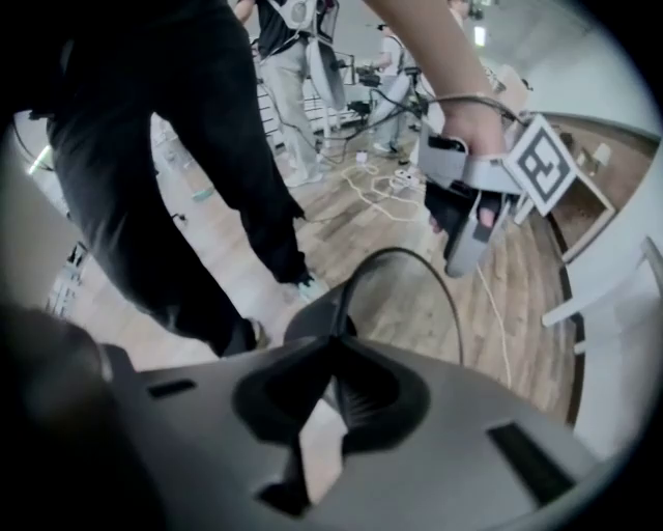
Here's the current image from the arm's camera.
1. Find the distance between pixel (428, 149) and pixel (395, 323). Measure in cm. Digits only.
58.9
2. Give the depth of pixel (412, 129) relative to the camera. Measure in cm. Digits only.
266.1
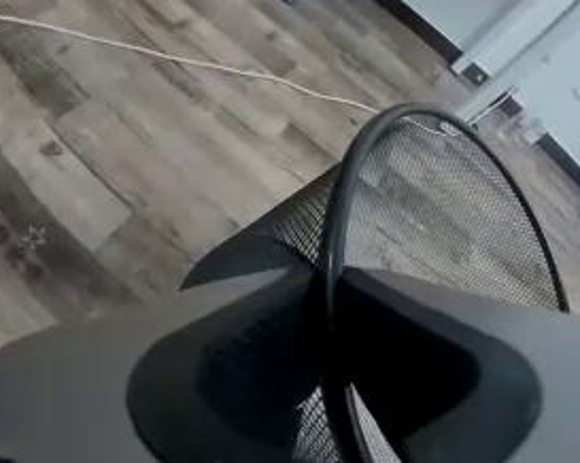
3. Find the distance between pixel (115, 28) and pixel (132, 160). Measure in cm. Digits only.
34.9
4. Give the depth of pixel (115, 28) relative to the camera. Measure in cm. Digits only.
58.8
